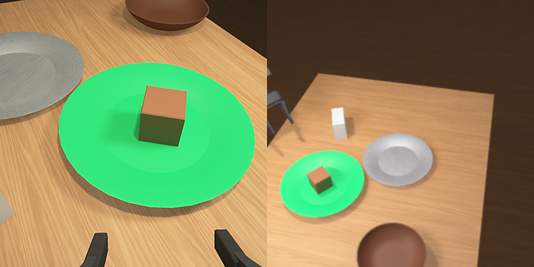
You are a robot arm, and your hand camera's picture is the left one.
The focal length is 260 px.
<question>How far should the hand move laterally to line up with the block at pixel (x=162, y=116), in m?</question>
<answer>Right by 0.014 m</answer>
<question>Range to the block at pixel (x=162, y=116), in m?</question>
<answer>0.303 m</answer>
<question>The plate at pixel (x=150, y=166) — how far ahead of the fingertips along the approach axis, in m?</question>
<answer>0.167 m</answer>
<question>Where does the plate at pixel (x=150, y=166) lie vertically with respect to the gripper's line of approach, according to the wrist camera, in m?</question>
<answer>Up by 0.010 m</answer>
